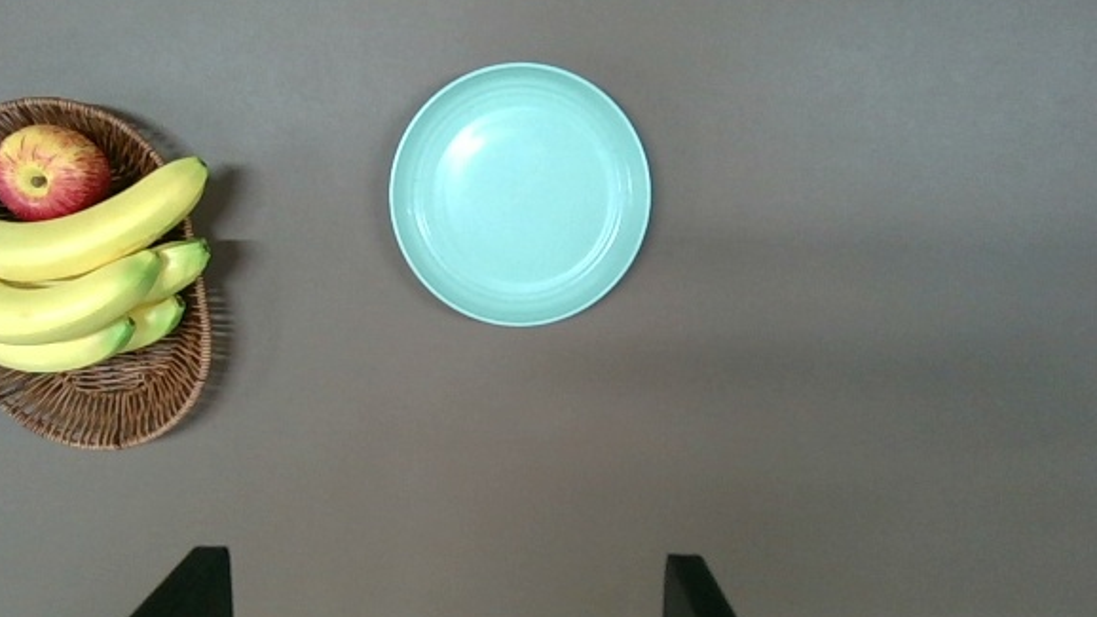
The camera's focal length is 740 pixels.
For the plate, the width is 201 mm.
